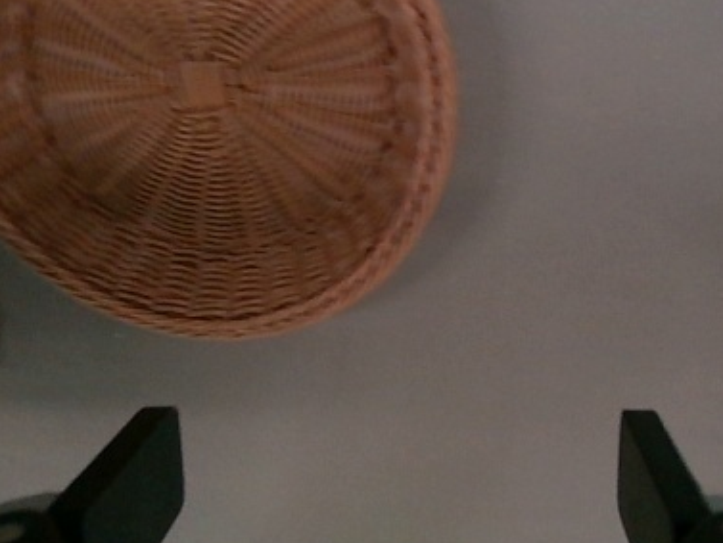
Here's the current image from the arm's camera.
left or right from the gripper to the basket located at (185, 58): Left
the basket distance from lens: 43 cm
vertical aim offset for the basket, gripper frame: Up by 8 cm
